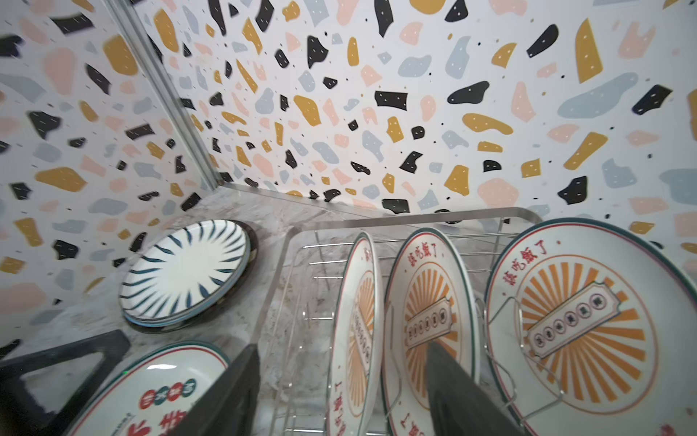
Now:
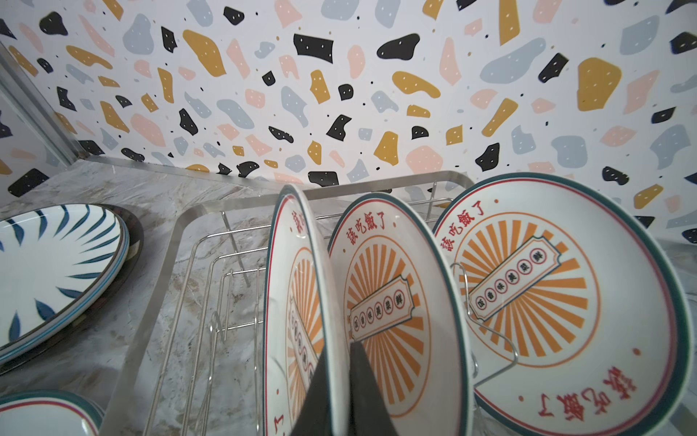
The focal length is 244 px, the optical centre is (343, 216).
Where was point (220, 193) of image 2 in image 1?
[310, 215]
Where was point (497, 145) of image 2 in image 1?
[584, 178]
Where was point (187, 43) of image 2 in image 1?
[295, 104]
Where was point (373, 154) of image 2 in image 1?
[444, 185]
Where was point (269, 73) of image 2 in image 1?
[353, 121]
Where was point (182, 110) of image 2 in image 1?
[287, 151]
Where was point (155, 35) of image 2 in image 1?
[275, 101]
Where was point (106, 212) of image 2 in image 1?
[236, 226]
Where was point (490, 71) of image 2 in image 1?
[569, 107]
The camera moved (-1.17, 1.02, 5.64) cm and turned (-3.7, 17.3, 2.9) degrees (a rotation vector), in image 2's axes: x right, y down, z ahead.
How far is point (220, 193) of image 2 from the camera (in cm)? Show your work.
Same point in image 1: (310, 215)
Lens distortion: small
Without the rotation = (310, 215) rotated by (3.7, -17.3, -2.9) degrees = (229, 202)
Disparity in x = 229 - 220 = 9 px, too small to triangulate
Depth ≈ 42.2 cm
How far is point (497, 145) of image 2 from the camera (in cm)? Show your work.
Same point in image 1: (584, 178)
Lens distortion: small
Without the rotation = (584, 178) rotated by (3.7, -17.3, -2.9) degrees = (469, 163)
Disparity in x = 469 - 497 = -28 px
Pixels from centre = 469 - 343 = 126 px
Depth = (focal length · move right - pixels from centre · move ahead) / disparity = (244 · (-1.17) - 126 · 5.64) / (-28) = (-285.48 - 710.64) / (-28) = -996.12 / (-28) = 35.6 cm
